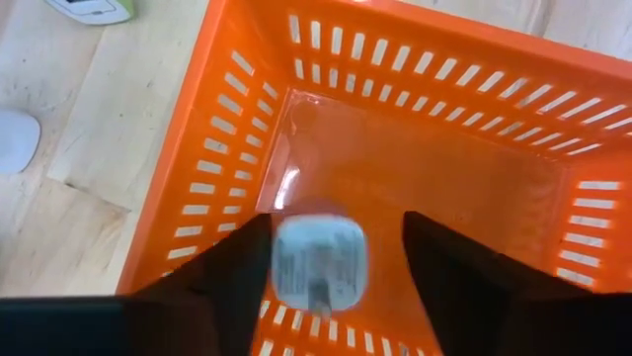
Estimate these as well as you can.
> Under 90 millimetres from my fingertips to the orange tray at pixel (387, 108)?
yes
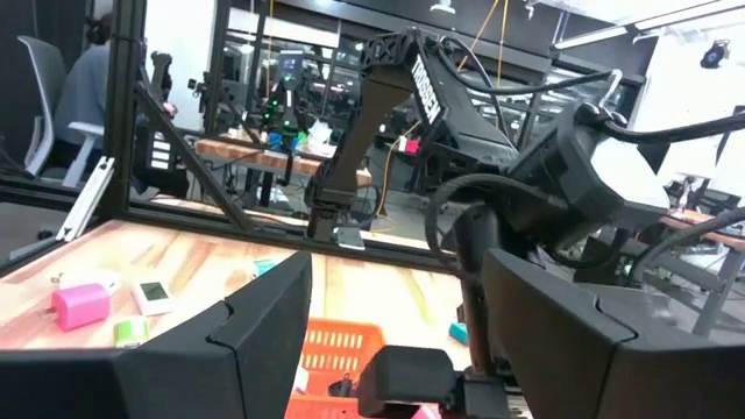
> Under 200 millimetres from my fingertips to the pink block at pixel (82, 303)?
no
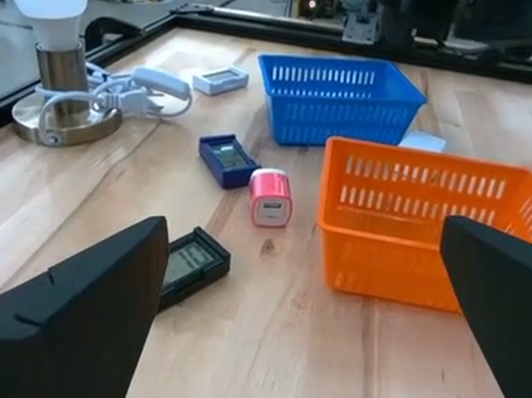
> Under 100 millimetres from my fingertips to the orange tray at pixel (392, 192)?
no
